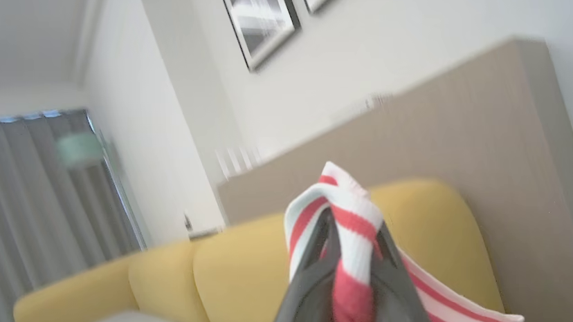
The depth of the spot at pixel 30,138 is 3.18 meters.
The depth of the spot at pixel 59,217 is 3.08 meters.
The estimated depth of the spot at pixel 182,312 from the camera is 1.73 meters.
From where the picture was taken, the spot at pixel 196,71 is about 2.00 meters away.
The depth of the spot at pixel 11,86 is 3.06 meters.
The depth of the spot at pixel 140,285 is 2.28 meters.
The spot at pixel 11,86 lies at a distance from the spot at pixel 196,71 of about 1.99 meters.
Going straight from the spot at pixel 59,217 to the spot at pixel 279,4 covers 2.65 meters.
